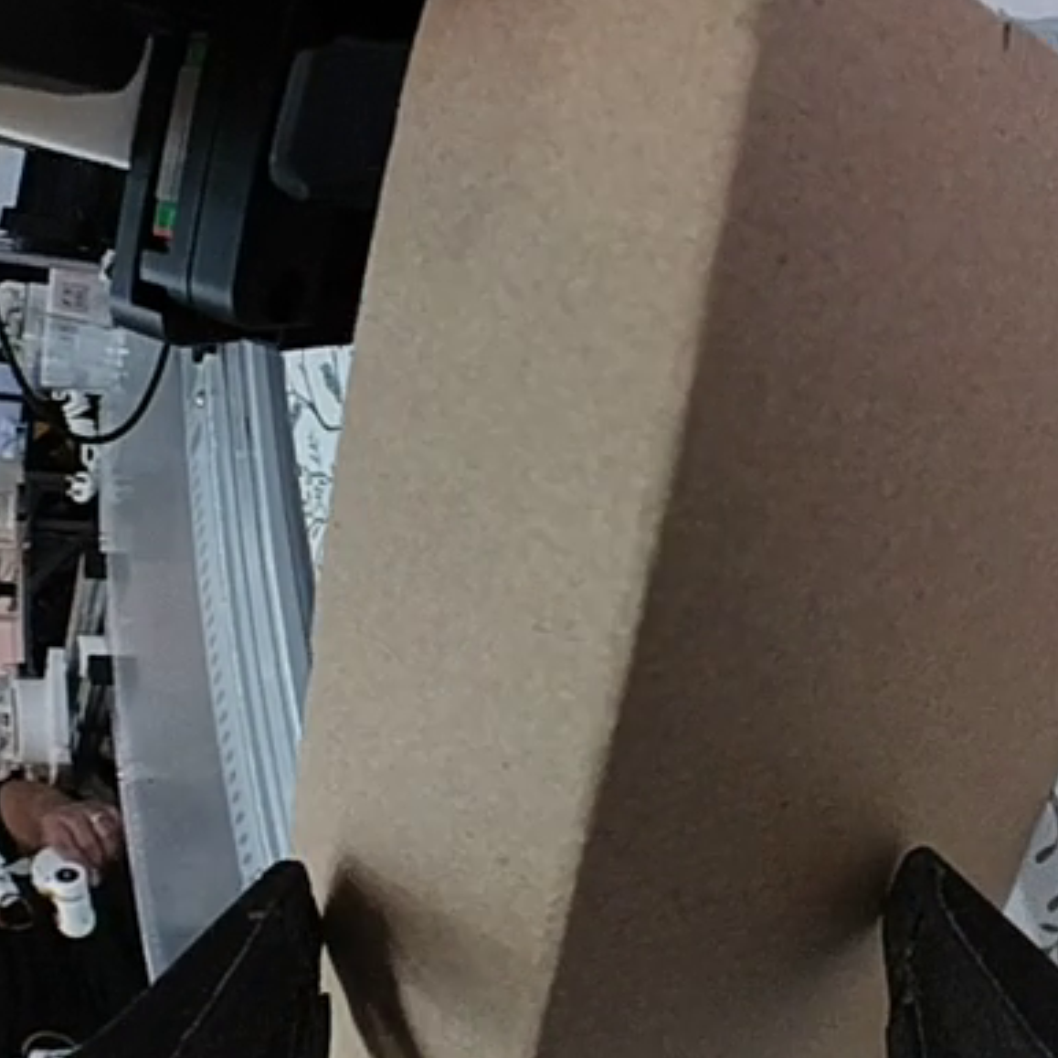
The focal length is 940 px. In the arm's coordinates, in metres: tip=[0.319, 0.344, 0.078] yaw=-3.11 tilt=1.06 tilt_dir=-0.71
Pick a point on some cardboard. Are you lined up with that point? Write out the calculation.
Cardboard: pixel (771, 322)
Where the gripper would land if it went straight down: (602, 909)
Error right in the picture ≈ 0.041 m
Error up in the picture ≈ 0.053 m
Picture right, in the arm's axes = (cos(yaw), sin(yaw)) = (cos(-3.11), sin(-3.11)) = (-1.000, -0.032)
Picture up, in the arm's axes = (-sin(yaw), cos(yaw)) = (0.032, -1.000)
Move = error right × picture right + error up × picture up = 0.041 × (-1.000, -0.032) + 0.053 × (0.032, -1.000) = (-0.039, -0.054) m
New position = tip + move = (0.319, 0.344) + (-0.039, -0.054) = (0.280, 0.290) m
Distance to move = √((-0.039)² + (-0.054)²) = 0.067 m
Lined up (within 0.02 m)? 0.067 ≥ 0.02, so no
